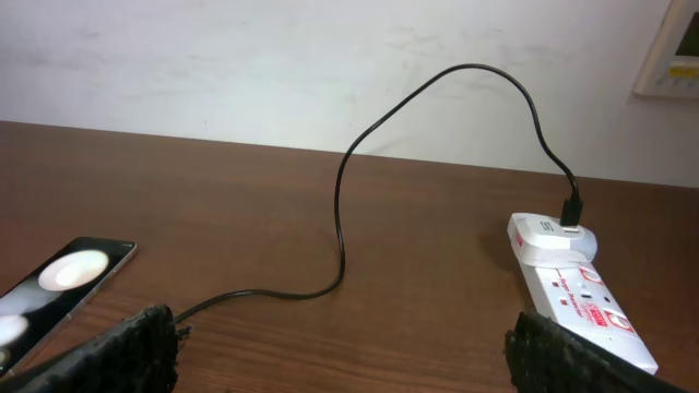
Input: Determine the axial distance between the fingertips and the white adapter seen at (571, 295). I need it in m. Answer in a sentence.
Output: For the fingertips to be even with the white adapter seen at (571, 295), the arm must advance 0.175 m.
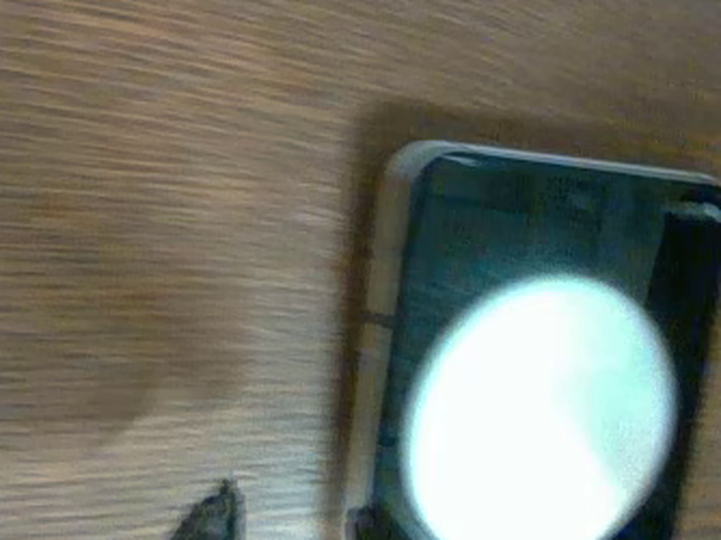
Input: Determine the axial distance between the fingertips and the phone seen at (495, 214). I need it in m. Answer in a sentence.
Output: For the fingertips to be even with the phone seen at (495, 214), the arm must advance 0.040 m.
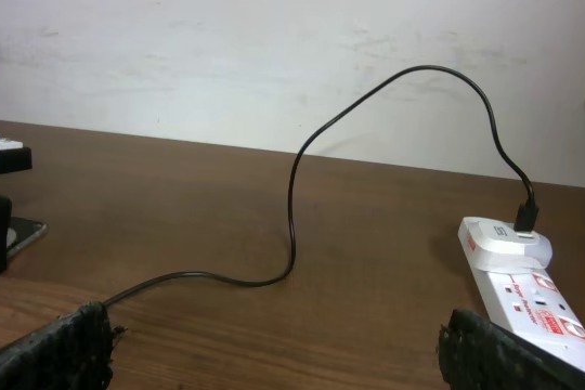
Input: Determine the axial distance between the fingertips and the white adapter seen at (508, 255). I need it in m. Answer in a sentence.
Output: For the fingertips to be even with the white adapter seen at (508, 255), the arm must advance 0.200 m.
